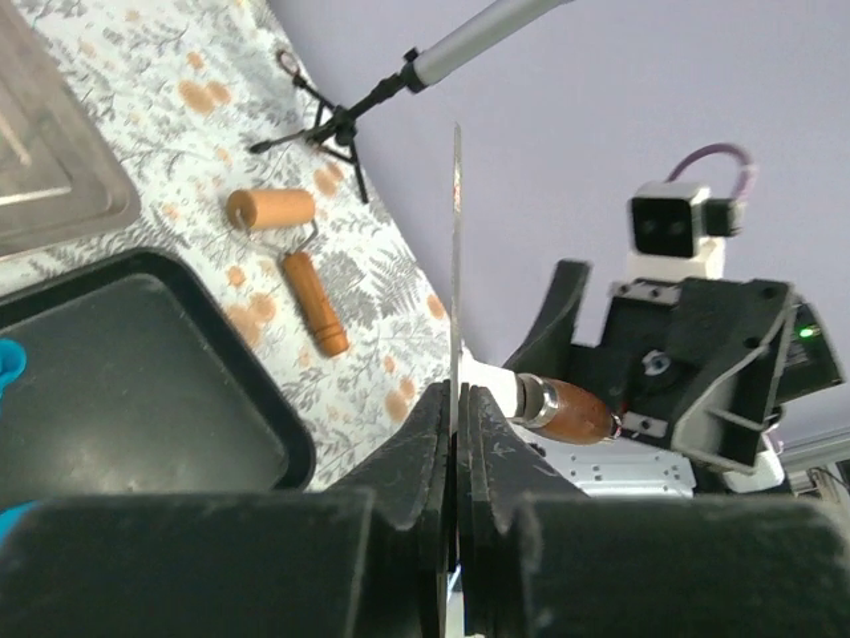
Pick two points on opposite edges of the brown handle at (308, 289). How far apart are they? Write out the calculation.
Actual size ≈ 11.7 cm
Edges: (291, 254), (338, 352)
Size in the image = √((338 − 291)² + (352 − 254)²) = 109 px
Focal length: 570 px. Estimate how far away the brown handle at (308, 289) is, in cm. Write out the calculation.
Distance from the camera = focal length × actual size / size in the image = 570 × 11.7 / 109 = 61.2 cm
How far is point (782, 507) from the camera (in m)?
0.033
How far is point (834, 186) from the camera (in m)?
0.690
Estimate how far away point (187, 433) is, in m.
0.449
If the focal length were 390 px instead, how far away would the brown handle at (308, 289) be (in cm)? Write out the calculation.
Distance from the camera = focal length × actual size / size in the image = 390 × 11.7 / 109 = 41.9 cm
